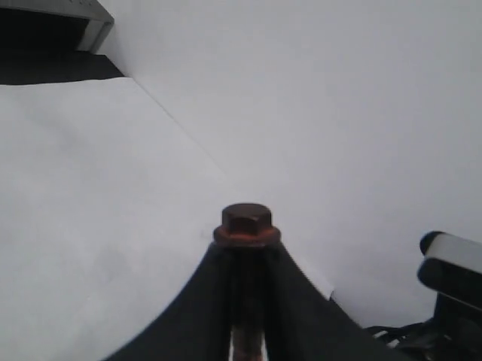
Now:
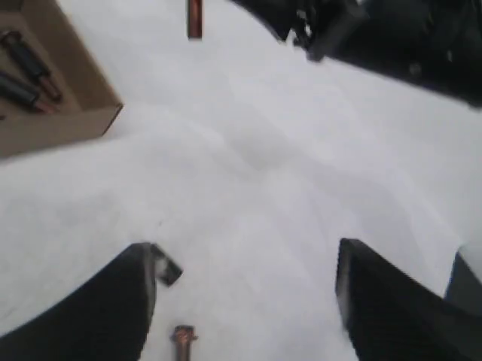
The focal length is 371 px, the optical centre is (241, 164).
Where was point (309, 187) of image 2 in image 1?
hidden
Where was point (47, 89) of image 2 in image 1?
out of view
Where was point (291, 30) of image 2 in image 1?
moved
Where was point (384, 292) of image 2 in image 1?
on the gripper
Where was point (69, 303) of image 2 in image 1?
on the gripper
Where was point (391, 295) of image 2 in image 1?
on the gripper
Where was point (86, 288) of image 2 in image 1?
on the gripper
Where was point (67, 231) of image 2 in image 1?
out of view
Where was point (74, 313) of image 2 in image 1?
on the gripper
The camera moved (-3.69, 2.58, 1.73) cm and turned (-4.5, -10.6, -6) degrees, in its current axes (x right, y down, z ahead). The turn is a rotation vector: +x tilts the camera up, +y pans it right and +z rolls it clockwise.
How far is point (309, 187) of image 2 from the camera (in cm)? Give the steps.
Match in image 1: hidden, so can't triangulate
Depth ≈ 55.9 cm
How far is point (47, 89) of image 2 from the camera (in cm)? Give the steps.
Match in image 1: out of view, so can't triangulate
Depth ≈ 38.6 cm
